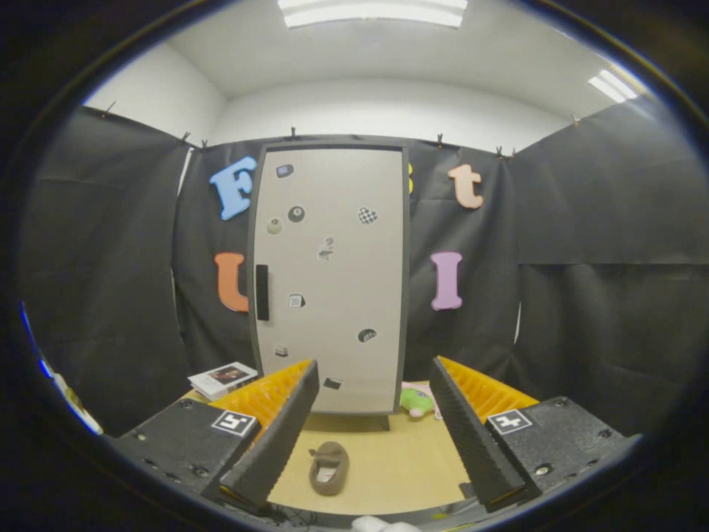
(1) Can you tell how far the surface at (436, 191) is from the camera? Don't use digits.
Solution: one hundred eleven centimetres
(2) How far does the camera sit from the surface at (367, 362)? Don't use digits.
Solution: fifty-four centimetres
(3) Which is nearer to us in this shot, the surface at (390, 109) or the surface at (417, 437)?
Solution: the surface at (417, 437)
